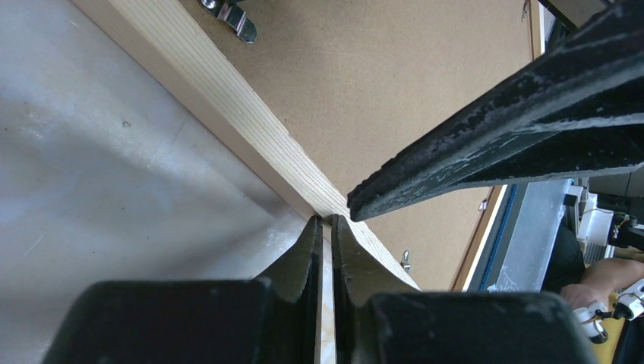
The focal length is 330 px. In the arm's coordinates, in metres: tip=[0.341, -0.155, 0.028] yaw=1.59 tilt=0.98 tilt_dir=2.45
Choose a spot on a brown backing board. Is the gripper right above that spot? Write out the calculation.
Brown backing board: pixel (363, 68)
Going straight down, the gripper lands at: (300, 215)
Error right in the picture: about 0.036 m
Error up in the picture: about 0.073 m
Picture right, in the arm's axes = (cos(yaw), sin(yaw)) = (cos(1.59), sin(1.59)) = (-0.019, 1.000)
Picture up, in the arm's axes = (-sin(yaw), cos(yaw)) = (-1.000, -0.019)
Move = error right * picture right + error up * picture up = 0.036 * (-0.019, 1.000) + 0.073 * (-1.000, -0.019) = (-0.074, 0.035) m
Target = tip + move = (0.341, -0.155) + (-0.074, 0.035) = (0.267, -0.120) m
Length of the move = sqrt((-0.074)^2 + 0.035^2) = 0.082 m
Lined up (within 0.02 m)? 0.082 >= 0.02, so no
